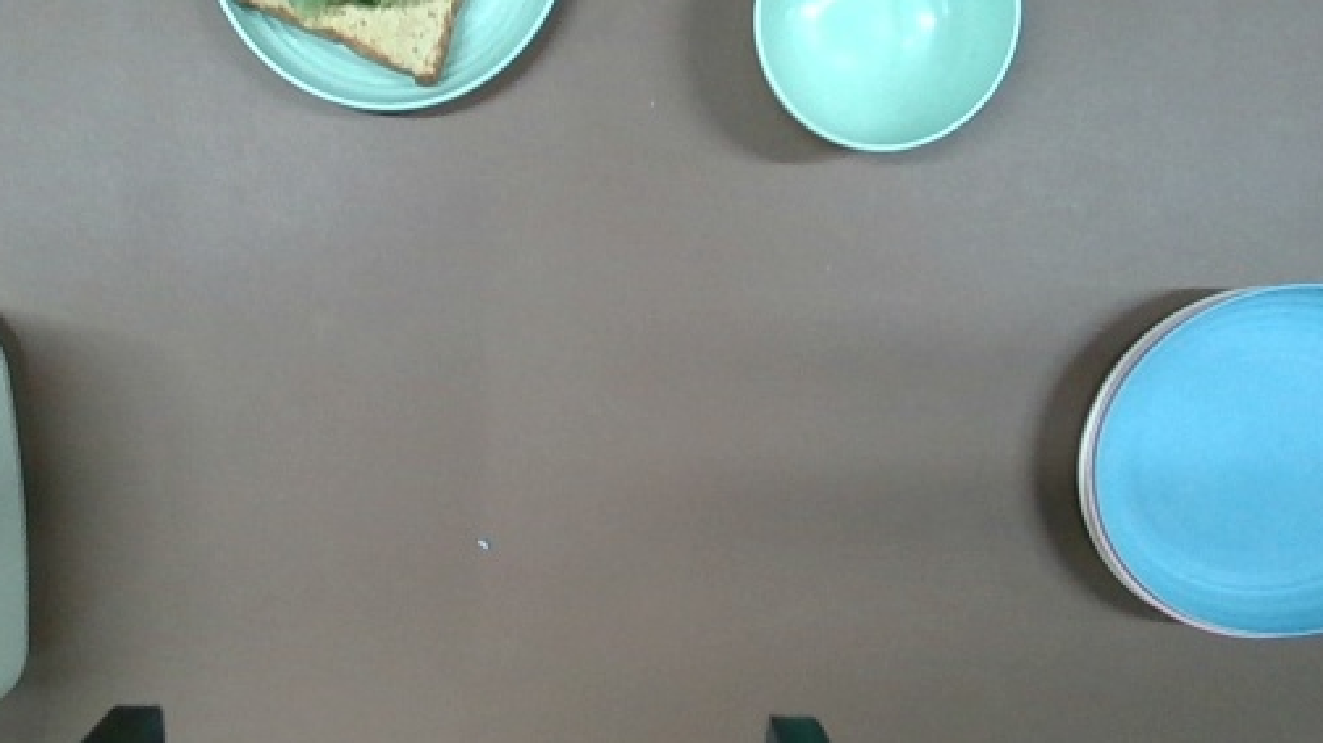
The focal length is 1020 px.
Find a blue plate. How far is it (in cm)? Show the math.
Pixel: (1224, 426)
Endpoints: (1220, 295), (1220, 631)
Apparent size = 631 - 295 = 336 px
True size ≈ 19.3 cm
Distance = focal length × true size / apparent size = 1020 × 19.3 / 336 = 58.6 cm
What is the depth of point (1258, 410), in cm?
57.5
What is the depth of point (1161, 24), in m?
0.56
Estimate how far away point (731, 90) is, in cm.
57.1
